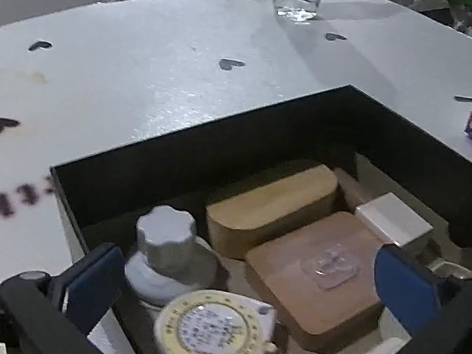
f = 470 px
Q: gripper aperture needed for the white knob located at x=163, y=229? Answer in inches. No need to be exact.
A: Somewhere near 1 inch.
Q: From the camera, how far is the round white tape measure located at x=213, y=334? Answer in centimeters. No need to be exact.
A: The camera is 20 centimeters from the round white tape measure located at x=213, y=334.
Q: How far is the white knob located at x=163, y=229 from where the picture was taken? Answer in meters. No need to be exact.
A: It's about 0.23 meters away.
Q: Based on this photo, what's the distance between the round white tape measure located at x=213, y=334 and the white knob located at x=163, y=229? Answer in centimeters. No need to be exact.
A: That's roughly 6 centimeters.
